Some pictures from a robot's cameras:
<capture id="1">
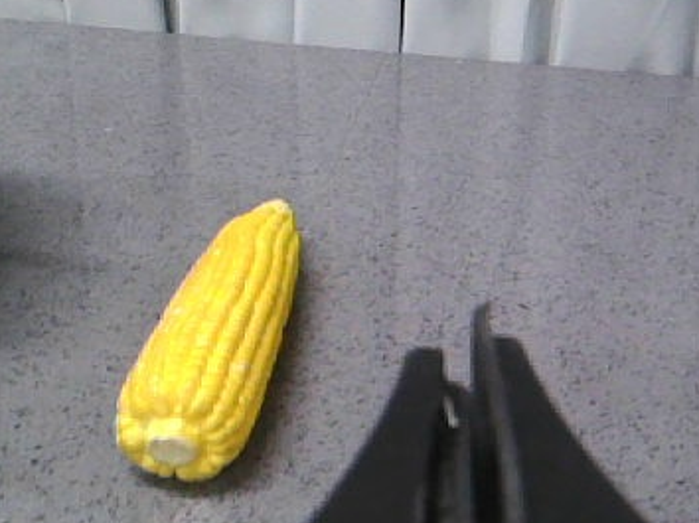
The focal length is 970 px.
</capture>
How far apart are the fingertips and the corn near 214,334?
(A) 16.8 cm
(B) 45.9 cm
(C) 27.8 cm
C
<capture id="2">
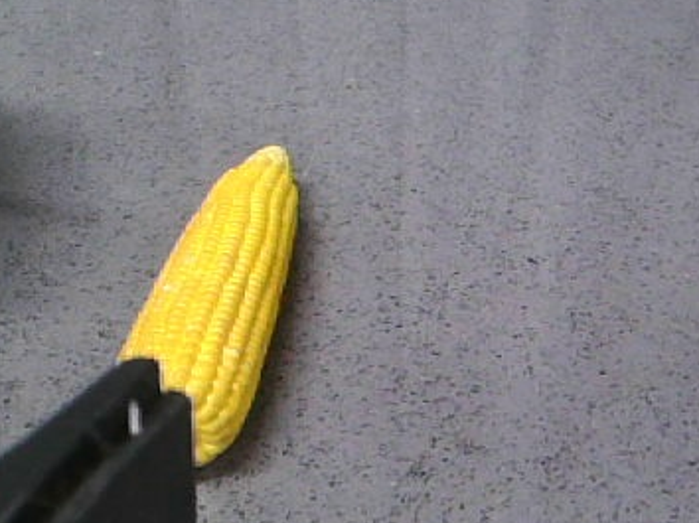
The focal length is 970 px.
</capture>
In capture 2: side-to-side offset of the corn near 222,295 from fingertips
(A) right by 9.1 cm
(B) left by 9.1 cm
B
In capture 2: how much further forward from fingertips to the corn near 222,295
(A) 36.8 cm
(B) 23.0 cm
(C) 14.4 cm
B
